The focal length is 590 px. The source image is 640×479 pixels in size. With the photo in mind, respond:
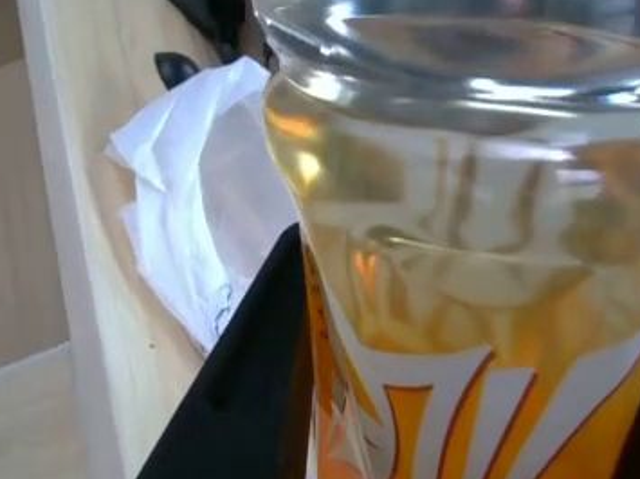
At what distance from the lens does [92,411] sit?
0.347 metres

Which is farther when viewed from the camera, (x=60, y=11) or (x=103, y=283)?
(x=60, y=11)

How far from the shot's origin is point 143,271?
1.369 ft

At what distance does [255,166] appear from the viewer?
2.062 ft

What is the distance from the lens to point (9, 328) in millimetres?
905

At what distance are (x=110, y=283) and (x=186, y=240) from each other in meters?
0.074

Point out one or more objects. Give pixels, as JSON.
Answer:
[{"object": "bottle", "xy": [511, 260]}]

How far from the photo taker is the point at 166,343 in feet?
1.420

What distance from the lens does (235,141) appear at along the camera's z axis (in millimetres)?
596

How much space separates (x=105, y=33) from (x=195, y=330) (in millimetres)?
308

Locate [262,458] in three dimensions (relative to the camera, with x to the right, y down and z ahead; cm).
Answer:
(-0.7, 2.7, 7.2)

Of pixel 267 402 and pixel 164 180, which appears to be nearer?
pixel 267 402

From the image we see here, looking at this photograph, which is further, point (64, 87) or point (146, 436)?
point (64, 87)

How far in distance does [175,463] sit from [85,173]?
1.290 feet

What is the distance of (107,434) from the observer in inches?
13.49

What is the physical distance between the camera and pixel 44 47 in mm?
462

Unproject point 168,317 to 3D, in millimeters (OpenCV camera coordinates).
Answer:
(-108, 57, 447)

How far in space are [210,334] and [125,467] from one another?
0.130 meters
